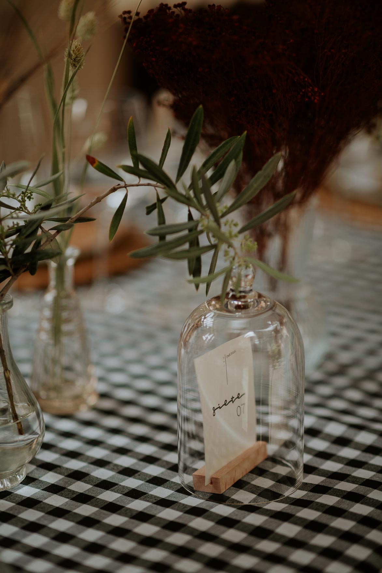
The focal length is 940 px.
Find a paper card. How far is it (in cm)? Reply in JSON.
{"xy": [226, 402], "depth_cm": 82.8}
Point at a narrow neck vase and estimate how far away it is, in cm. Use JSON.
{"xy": [62, 345], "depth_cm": 101.5}
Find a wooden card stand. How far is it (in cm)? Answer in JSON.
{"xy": [230, 470], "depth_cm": 83.1}
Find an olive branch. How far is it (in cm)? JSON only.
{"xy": [200, 205], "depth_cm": 73.0}
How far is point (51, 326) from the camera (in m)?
1.010
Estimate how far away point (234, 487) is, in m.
0.835
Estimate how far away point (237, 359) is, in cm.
82.8
